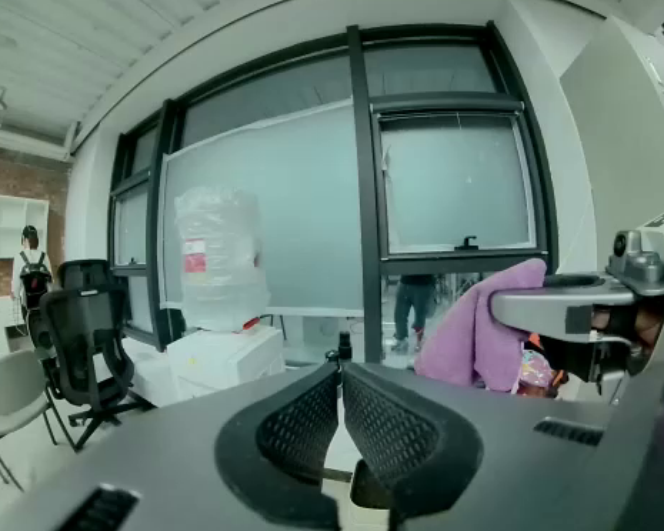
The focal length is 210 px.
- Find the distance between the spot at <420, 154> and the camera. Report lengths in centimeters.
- 97.9 centimeters
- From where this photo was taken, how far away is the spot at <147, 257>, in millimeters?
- 1385 millimeters
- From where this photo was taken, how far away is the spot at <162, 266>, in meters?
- 1.460 meters
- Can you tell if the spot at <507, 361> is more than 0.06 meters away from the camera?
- Yes
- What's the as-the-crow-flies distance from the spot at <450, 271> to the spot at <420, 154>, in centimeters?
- 60.9 centimeters
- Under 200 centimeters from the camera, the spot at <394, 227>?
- Yes
